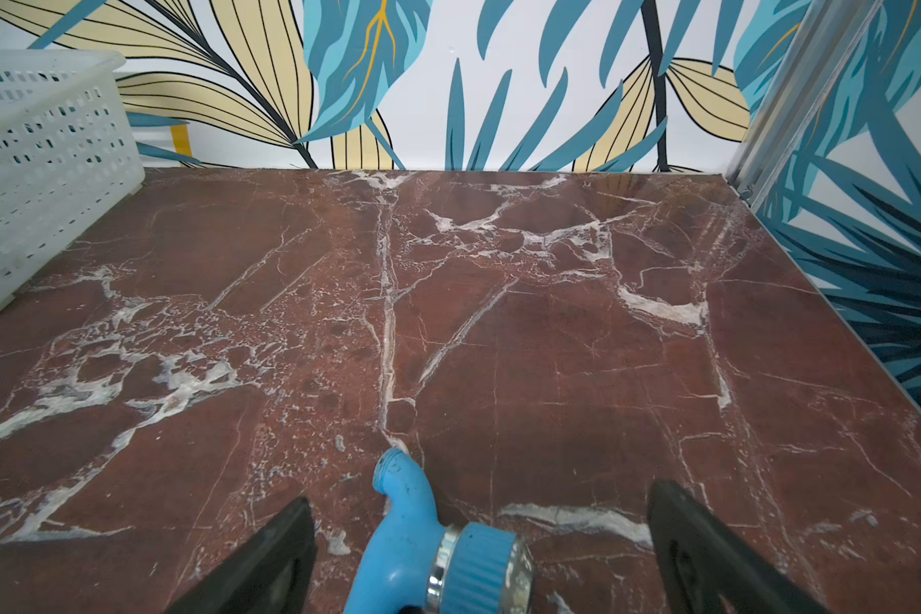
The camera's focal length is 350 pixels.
How far ahead of your fingertips is the blue elbow fitting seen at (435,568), counting only the way the gripper faces, in cm? Leave out the unit. Answer: 1.4
The blue elbow fitting: lateral and vertical shift needed to align the TCP, in cm? Answer: 1.9 left, 5.8 down
